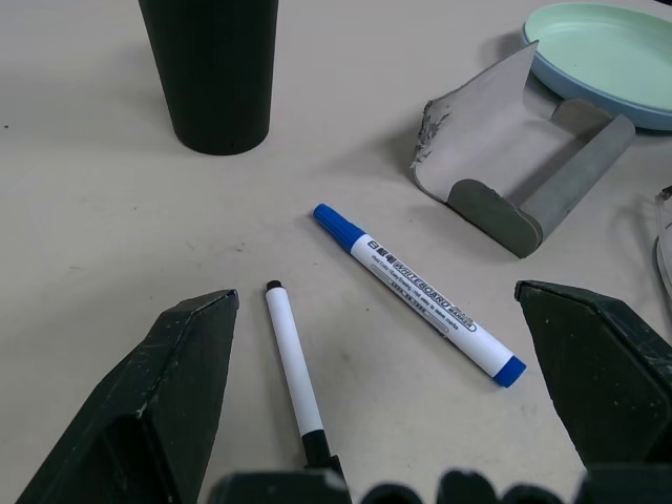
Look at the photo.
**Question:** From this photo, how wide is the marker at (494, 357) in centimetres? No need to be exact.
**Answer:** About 1 centimeter.

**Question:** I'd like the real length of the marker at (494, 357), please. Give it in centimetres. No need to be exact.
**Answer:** About 11 centimeters.

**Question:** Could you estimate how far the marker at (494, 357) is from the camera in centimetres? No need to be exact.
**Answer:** About 15 centimeters.

